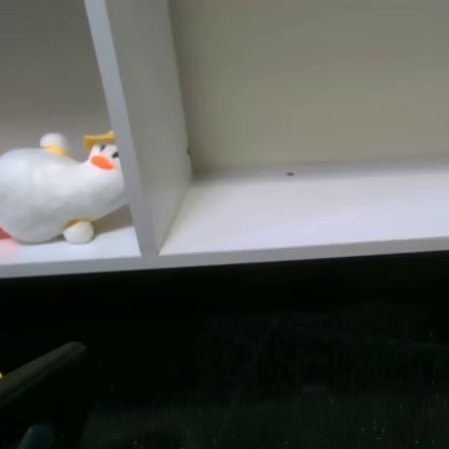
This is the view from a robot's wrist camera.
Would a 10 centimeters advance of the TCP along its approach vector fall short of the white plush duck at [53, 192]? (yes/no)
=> yes
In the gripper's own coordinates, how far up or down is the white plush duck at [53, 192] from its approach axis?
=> Move 5.1 centimeters down.
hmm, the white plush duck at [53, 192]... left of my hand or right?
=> Left, as far as I can tell.
